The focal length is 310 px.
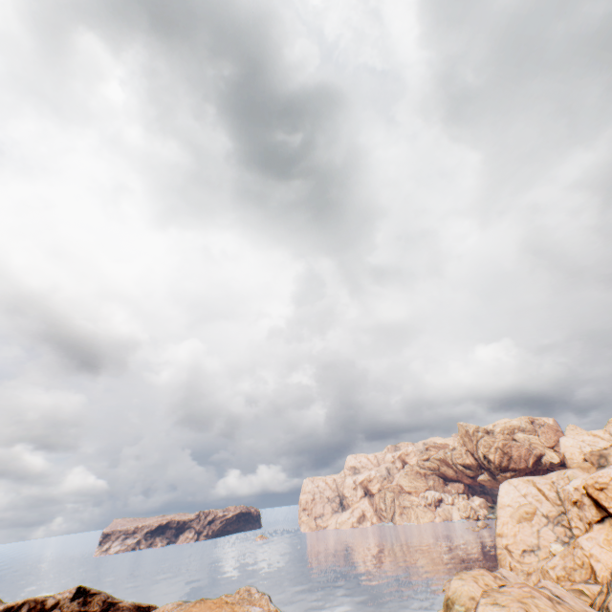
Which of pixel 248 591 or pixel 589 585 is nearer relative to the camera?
pixel 589 585

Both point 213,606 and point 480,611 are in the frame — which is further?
point 213,606

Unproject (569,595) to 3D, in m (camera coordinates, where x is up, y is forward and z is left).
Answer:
(-28.91, 30.58, -26.33)

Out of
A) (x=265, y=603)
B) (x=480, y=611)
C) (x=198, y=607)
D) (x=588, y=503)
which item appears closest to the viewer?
(x=480, y=611)

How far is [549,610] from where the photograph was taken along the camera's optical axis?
25.0 metres

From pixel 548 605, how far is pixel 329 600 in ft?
210

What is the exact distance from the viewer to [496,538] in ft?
251

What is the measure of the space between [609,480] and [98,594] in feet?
354

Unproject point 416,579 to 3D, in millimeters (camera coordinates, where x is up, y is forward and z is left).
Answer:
(-69814, 78250, -28243)

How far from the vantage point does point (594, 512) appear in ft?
198

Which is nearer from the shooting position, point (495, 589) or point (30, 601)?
point (495, 589)

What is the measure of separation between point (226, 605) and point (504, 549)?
7105 cm

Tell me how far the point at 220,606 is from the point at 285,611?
41926 millimetres

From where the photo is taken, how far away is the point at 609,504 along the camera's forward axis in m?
57.7

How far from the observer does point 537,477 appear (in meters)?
78.0

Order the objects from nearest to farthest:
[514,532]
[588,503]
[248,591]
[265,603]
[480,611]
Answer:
[480,611] < [265,603] < [248,591] < [588,503] < [514,532]

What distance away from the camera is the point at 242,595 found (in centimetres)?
5562

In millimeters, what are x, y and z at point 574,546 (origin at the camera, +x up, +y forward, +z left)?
(-46469, 59125, -51827)

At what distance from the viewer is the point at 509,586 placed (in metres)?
28.7

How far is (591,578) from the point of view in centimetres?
5378

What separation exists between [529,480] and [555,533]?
11.7 meters

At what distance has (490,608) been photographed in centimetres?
2561

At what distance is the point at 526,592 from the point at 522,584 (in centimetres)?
183
